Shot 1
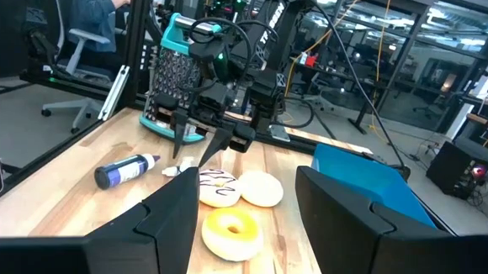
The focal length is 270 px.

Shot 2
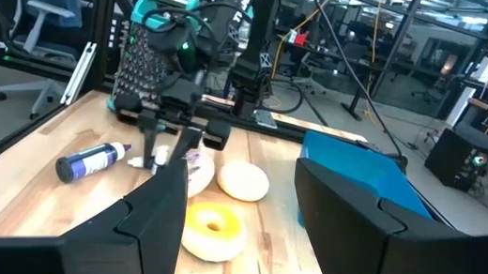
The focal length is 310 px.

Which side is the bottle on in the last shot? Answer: Left
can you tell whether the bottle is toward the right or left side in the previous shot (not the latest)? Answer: Left
